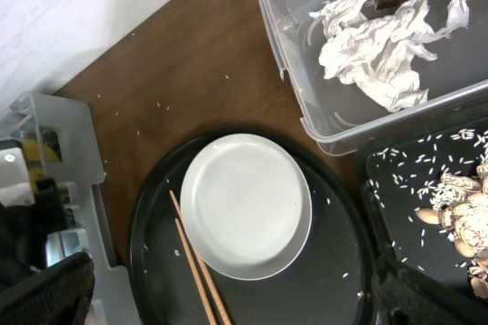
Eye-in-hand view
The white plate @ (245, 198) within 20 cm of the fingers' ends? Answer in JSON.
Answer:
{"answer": false}
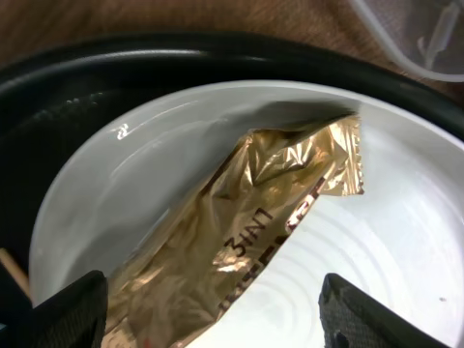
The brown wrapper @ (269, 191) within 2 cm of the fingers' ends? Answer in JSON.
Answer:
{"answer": false}
